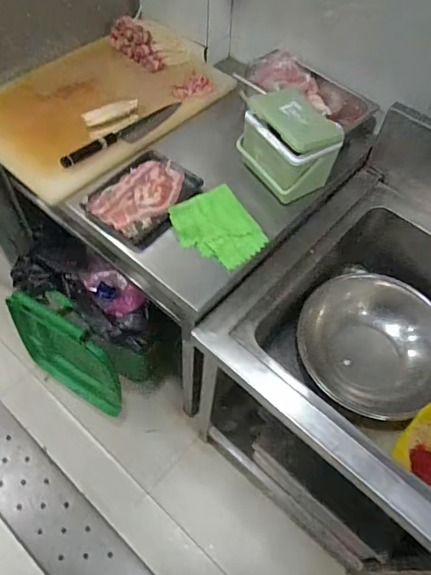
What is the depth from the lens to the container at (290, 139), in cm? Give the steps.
Opposite edges: (287, 89), (287, 204)
Real span parallel to the image plane ≈ 23.8 cm
Span in the image = 204 - 89 = 115 px
Focal length ≈ 450 px
Distance = focal length * real span / span in the image = 450 * 23.8 / 115 = 93.1 cm
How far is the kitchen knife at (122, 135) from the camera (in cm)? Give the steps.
Opposite edges: (60, 163), (180, 105)
Real span parallel to the image plane ≈ 30.1 cm
Span in the image = sqrt((180 - 60)^2 + (163 - 105)^2) = 133 px
Distance = focal length * real span / span in the image = 450 * 30.1 / 133 = 101.8 cm
